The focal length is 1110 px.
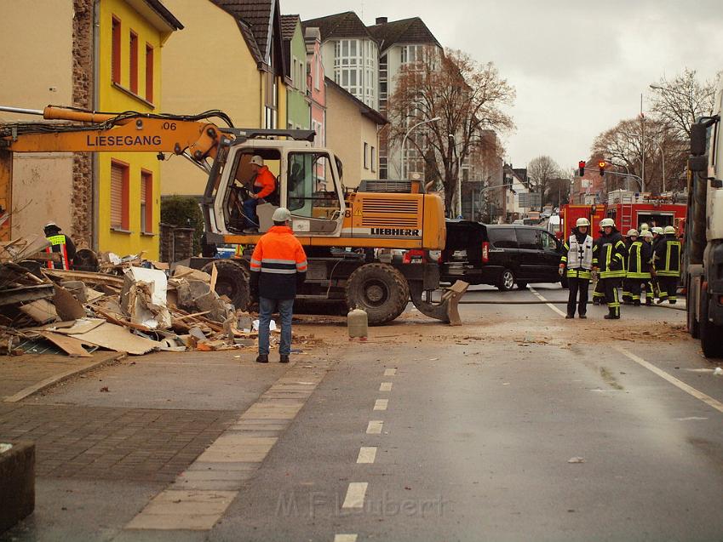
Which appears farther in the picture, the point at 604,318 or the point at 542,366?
the point at 604,318

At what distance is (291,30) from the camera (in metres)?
55.0

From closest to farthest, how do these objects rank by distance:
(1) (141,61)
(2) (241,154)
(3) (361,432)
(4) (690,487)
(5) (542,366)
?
(4) (690,487) → (3) (361,432) → (5) (542,366) → (2) (241,154) → (1) (141,61)

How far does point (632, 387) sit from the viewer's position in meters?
11.0

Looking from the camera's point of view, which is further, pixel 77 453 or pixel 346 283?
pixel 346 283

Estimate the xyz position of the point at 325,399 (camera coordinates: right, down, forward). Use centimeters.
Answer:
(-33, 118, 1018)

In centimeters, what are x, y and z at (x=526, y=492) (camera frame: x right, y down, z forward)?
(95, 127, 635)

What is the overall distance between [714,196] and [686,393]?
11.3 feet

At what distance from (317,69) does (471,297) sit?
34.6m

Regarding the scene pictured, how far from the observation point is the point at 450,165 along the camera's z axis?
79627 millimetres

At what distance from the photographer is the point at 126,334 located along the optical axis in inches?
559

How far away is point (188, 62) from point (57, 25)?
19.8m

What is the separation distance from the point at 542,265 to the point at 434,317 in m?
14.6

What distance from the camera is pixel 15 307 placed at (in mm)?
13686

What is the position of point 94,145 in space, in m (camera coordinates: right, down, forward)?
(-4.25, -2.00, 17.55)

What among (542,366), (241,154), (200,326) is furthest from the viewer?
(241,154)

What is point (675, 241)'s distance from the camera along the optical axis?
93.7 ft

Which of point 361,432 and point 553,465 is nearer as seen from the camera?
point 553,465

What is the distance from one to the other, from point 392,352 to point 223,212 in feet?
20.3

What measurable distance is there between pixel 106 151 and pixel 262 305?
17.9ft

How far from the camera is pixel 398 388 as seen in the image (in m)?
10.9

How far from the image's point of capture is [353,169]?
237 ft

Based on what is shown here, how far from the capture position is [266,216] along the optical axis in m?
19.7
